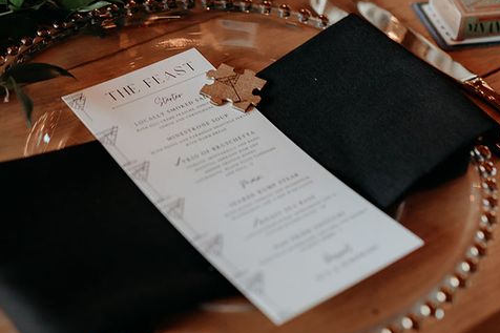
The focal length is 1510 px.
**Question:** I want to know how far the white menu card at (241, 187) is from the camera. Round it.
**Answer:** around 82 cm

**Question:** How much distance separates the camera from the black napkin at (134, 252)? Round it.
**Answer:** around 77 cm

**Question:** Give an estimate of the distance between the black napkin at (134, 252) and the white menu card at (241, 187). Round it.
**Answer:** around 8 cm

